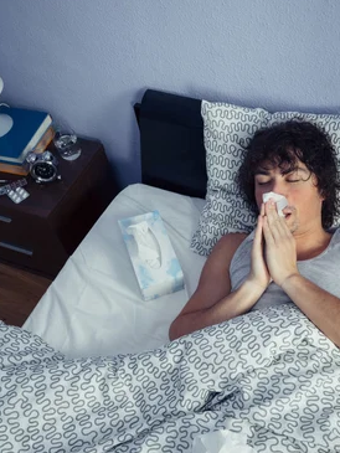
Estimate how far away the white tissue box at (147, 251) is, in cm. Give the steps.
Endpoints: (140, 214), (166, 295)
Real span ~ 29.1 cm
Span in the image = sqrt((166 - 140)**2 + (295 - 214)**2) = 85 px
Focal length ~ 460 px
Distance from the camera = focal length * real span / span in the image = 460 * 29.1 / 85 = 157.5 cm
